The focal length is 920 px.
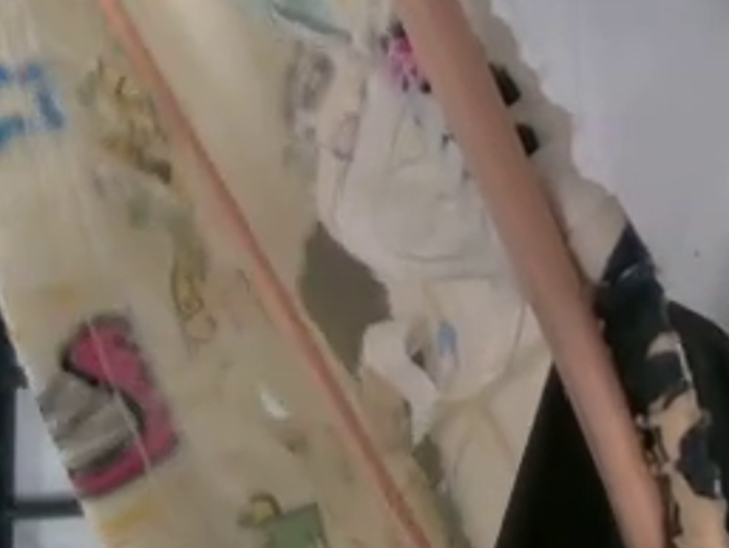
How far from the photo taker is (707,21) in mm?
1209

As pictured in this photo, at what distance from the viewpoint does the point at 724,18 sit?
1211 mm

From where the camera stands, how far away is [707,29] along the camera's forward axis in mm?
1207

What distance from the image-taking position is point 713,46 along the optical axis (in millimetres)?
1201

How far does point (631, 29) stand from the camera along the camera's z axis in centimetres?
120.6

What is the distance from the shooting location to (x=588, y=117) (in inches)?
46.18

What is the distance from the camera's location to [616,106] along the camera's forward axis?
118.2 cm
